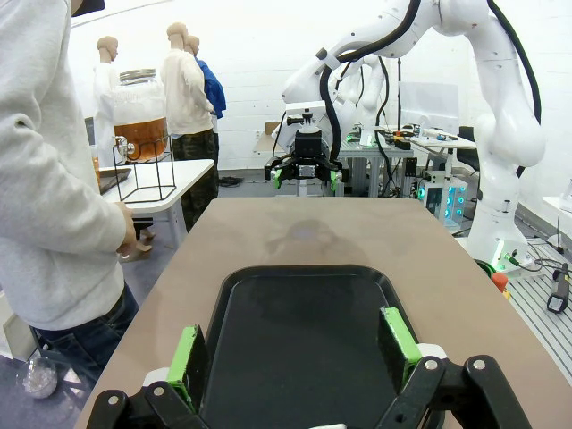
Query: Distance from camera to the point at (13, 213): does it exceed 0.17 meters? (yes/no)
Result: yes
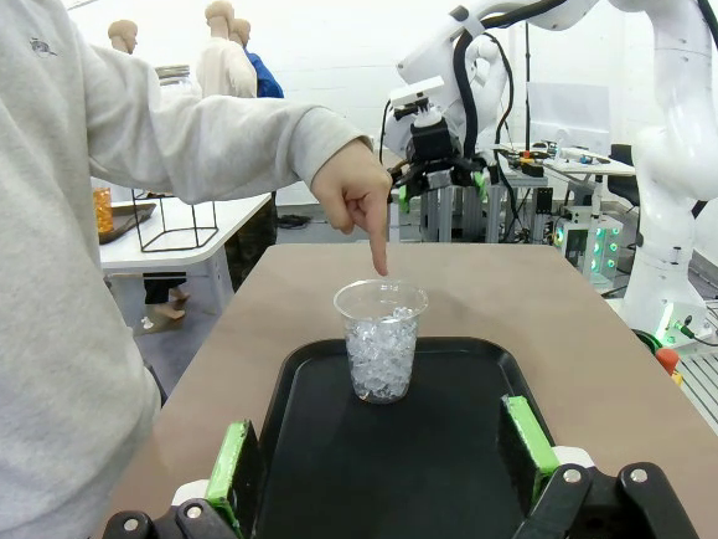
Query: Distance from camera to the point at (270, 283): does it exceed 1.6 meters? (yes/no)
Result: no
